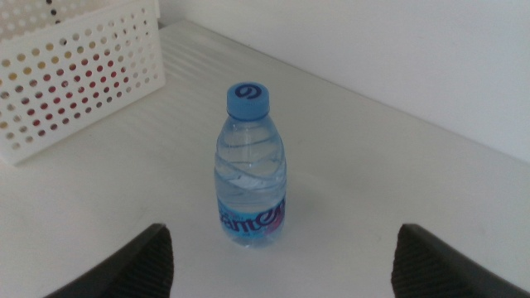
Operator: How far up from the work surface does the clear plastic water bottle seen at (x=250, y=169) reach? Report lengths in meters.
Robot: 0.167 m
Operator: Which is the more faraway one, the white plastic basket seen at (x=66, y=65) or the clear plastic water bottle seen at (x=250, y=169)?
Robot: the white plastic basket
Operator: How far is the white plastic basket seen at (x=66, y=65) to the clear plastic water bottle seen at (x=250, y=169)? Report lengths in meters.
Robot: 0.286 m
